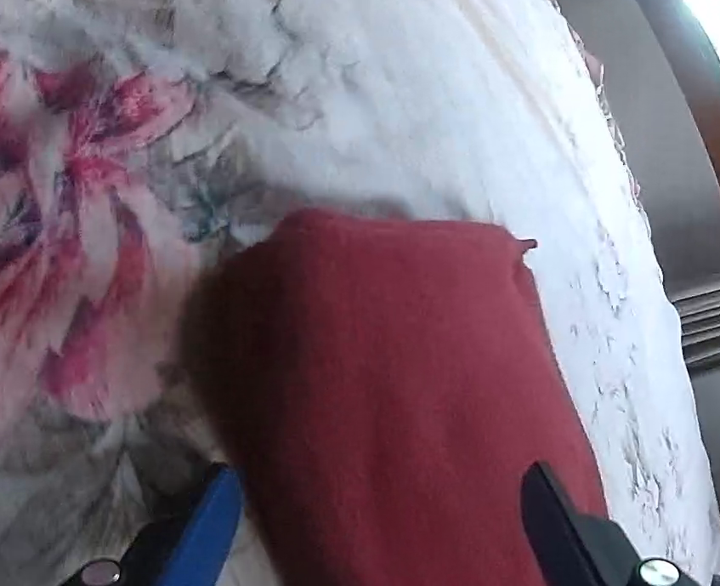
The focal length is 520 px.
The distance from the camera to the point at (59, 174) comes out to 9.2 cm.
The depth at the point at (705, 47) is 144.7 cm.
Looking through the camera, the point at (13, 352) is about 7.7 cm away.
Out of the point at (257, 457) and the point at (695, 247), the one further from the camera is the point at (695, 247).
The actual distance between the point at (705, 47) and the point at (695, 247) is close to 76.3 cm.
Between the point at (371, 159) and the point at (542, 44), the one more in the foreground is the point at (371, 159).
